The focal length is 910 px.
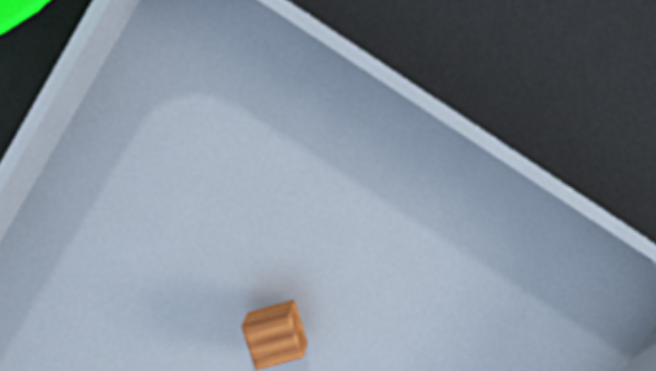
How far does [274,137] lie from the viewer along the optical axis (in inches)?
16.02

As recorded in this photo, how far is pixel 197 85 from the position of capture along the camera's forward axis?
0.406 meters

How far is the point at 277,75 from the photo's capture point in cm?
40.3

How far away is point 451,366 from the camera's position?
417 millimetres

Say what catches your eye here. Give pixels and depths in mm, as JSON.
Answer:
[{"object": "block", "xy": [274, 335], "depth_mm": 394}]

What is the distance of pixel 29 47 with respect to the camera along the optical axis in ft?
1.348

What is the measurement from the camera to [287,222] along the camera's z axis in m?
0.412

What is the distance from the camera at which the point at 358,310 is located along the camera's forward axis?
0.416 meters
